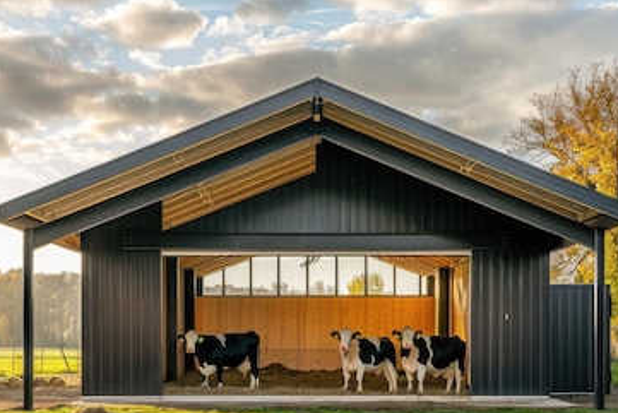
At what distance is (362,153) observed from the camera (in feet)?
52.5

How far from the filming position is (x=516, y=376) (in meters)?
17.4

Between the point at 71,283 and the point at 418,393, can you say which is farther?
the point at 71,283

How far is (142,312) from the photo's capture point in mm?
17272

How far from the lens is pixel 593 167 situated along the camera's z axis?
1528 inches

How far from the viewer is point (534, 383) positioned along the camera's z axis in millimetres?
17416

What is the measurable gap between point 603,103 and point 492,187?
79.3 feet

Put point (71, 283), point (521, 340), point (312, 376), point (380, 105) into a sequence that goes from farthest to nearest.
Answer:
1. point (71, 283)
2. point (312, 376)
3. point (521, 340)
4. point (380, 105)

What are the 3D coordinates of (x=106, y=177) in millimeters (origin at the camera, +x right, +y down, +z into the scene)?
(-2870, -414, 14877)

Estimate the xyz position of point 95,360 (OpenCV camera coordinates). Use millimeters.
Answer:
(-3510, 2526, 17224)

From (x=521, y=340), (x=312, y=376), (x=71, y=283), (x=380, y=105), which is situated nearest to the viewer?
(x=380, y=105)

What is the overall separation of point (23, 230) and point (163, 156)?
2.61 meters

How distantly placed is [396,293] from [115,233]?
8486 millimetres

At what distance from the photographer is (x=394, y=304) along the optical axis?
23738 mm

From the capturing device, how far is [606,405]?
17.1m

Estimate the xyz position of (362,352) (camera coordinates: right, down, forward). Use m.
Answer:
(0.95, 2.61, 18.79)

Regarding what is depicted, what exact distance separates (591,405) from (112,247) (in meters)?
8.15

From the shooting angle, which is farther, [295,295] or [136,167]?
[295,295]

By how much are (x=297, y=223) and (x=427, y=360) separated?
346 centimetres

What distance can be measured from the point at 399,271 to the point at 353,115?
9.01 m

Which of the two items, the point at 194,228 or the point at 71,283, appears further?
the point at 71,283

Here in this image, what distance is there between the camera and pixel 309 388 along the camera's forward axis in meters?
19.1

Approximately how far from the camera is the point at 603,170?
1491 inches
